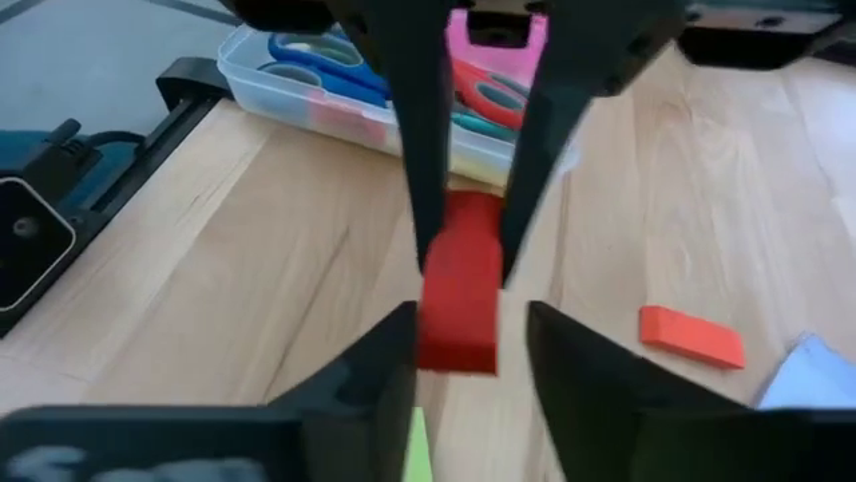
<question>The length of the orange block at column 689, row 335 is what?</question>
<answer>~5.3 cm</answer>
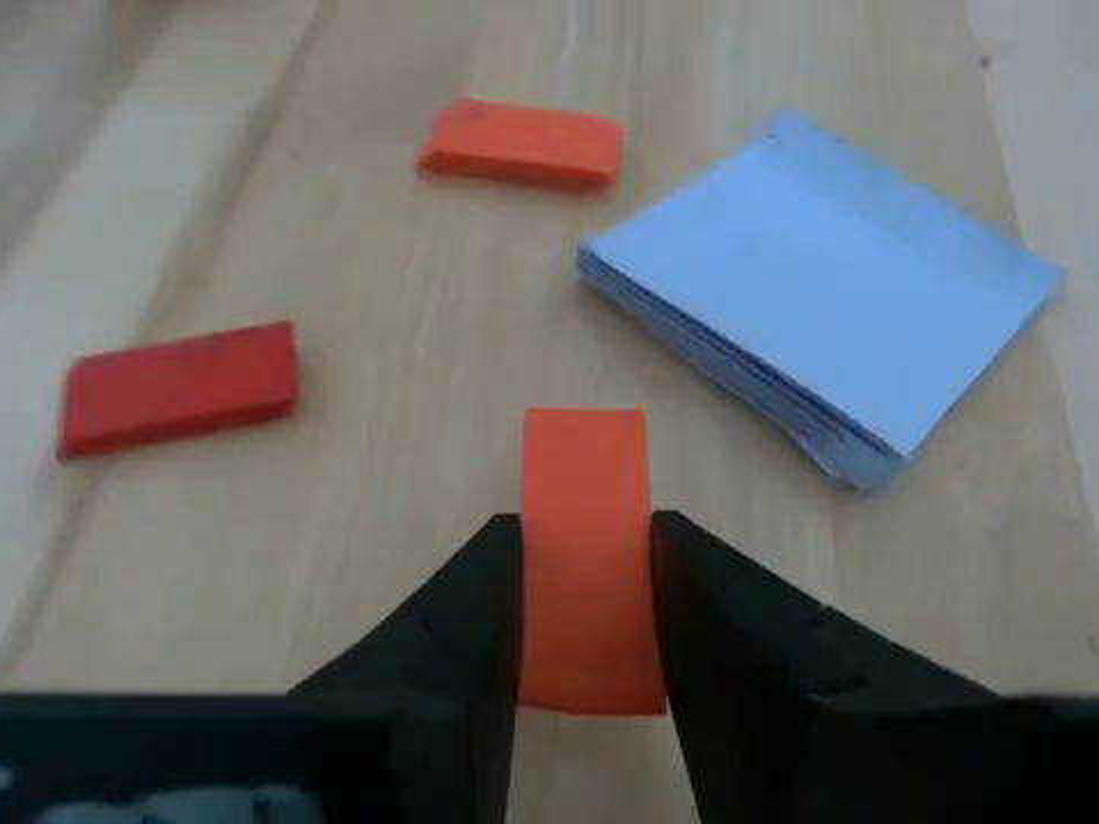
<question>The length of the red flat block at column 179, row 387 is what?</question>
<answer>~4.7 cm</answer>
